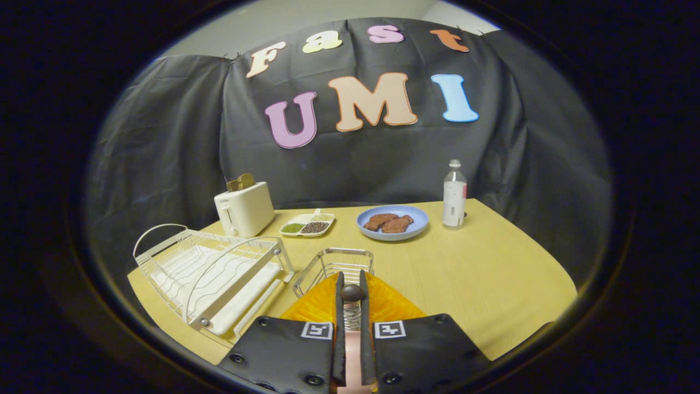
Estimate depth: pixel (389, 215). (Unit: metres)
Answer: 0.507
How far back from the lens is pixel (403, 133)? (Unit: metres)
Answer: 0.654
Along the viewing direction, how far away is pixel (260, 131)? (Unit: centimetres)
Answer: 77.8
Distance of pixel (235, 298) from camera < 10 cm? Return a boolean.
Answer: false
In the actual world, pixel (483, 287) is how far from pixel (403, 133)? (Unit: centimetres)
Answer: 66.2
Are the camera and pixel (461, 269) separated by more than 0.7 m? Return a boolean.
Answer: false
